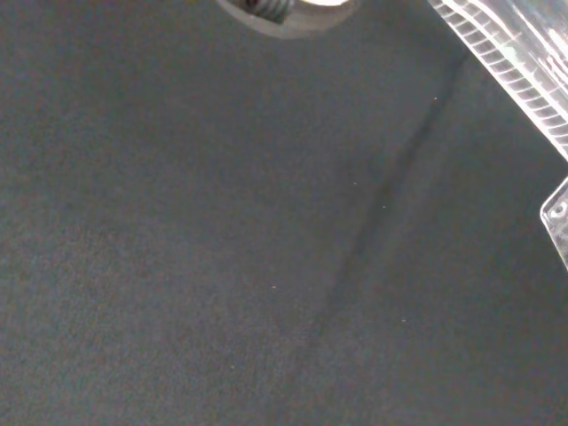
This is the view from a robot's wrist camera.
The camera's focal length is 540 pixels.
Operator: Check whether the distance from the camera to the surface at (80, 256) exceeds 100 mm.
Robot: Yes
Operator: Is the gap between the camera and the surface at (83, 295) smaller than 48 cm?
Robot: Yes
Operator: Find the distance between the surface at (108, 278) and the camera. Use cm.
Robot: 25.8 cm
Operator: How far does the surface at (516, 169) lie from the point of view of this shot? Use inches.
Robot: 11.6 in
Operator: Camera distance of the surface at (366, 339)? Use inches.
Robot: 11.2 in
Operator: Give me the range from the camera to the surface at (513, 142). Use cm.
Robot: 29.4 cm
